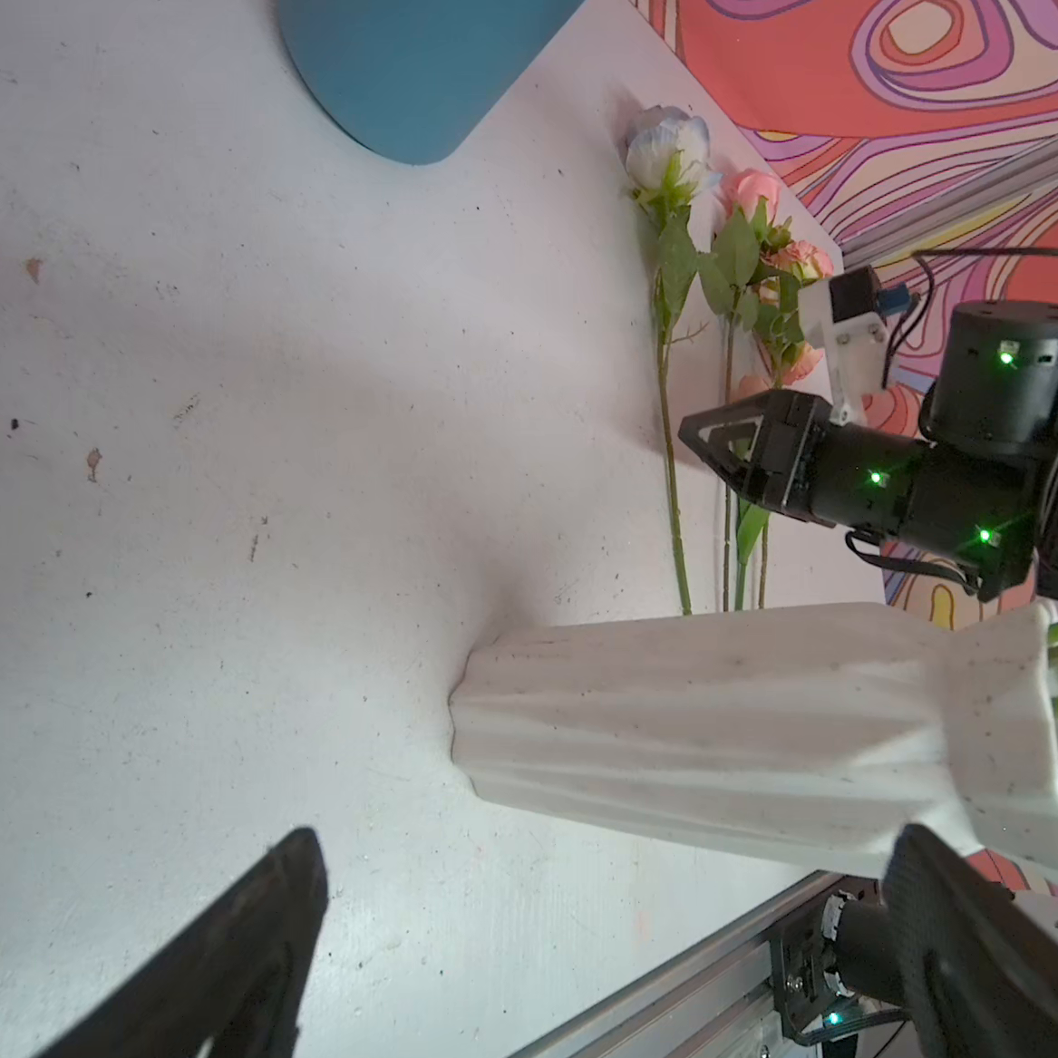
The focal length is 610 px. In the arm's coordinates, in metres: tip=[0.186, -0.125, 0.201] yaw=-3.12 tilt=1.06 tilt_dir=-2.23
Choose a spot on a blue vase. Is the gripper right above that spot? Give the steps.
Blue vase: pixel (412, 57)
Where the gripper would land: (204, 775)
Gap right in the image ≈ 0.018 m
Gap up in the image ≈ 0.275 m
Image right, in the arm's axes = (cos(yaw), sin(yaw)) = (cos(-3.12), sin(-3.12)) = (-1.000, -0.022)
Image up, in the arm's axes = (-sin(yaw), cos(yaw)) = (0.022, -1.000)
Move = gap right × image right + gap up × image up = 0.018 × (-1.000, -0.022) + 0.275 × (0.022, -1.000) = (-0.012, -0.275) m
New position = tip + move = (0.186, -0.125) + (-0.012, -0.275) = (0.174, -0.400) m
Distance to move = √((-0.012)² + (-0.275)²) = 0.275 m
Lined up (within 0.02 m)? 0.275 ≥ 0.02, so no
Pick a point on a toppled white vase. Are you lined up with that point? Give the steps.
Toppled white vase: pixel (780, 733)
Where the gripper would land: (204, 775)
Gap right in the image ≈ 0.095 m
Gap up in the image ≈ 0.014 m
Image right, in the arm's axes = (cos(yaw), sin(yaw)) = (cos(-3.12), sin(-3.12)) = (-1.000, -0.022)
Image up, in the arm's axes = (-sin(yaw), cos(yaw)) = (0.022, -1.000)
Move = gap right × image right + gap up × image up = 0.095 × (-1.000, -0.022) + 0.014 × (0.022, -1.000) = (-0.095, -0.016) m
New position = tip + move = (0.186, -0.125) + (-0.095, -0.016) = (0.091, -0.141) m
Distance to move = √((-0.095)² + (-0.016)²) = 0.096 m
Lined up (within 0.02 m)? 0.096 ≥ 0.02, so no
